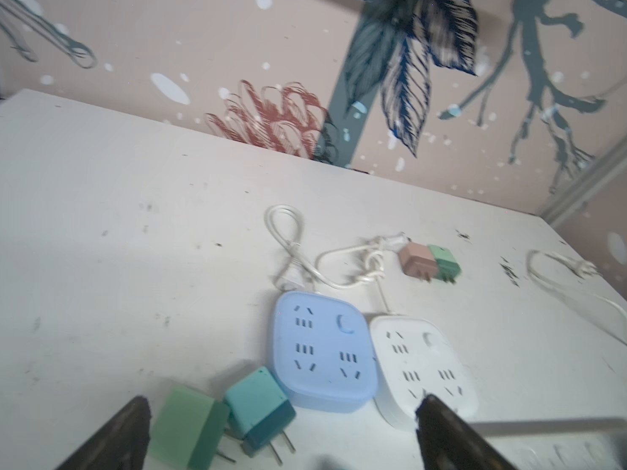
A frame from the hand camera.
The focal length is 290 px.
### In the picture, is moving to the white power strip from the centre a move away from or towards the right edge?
towards

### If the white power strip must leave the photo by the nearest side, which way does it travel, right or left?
right

